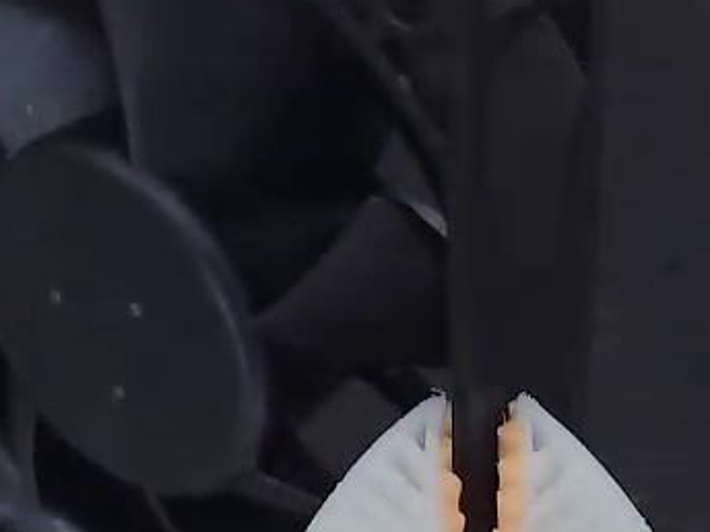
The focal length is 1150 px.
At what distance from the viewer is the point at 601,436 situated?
310 mm

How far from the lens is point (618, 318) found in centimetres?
30.0

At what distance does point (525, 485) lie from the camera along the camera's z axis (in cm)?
13.1

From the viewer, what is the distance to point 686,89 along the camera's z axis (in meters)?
0.278

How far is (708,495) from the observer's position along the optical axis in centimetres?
30.0

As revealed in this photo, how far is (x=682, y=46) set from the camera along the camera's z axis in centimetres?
27.6

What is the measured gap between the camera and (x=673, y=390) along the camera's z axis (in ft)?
0.978
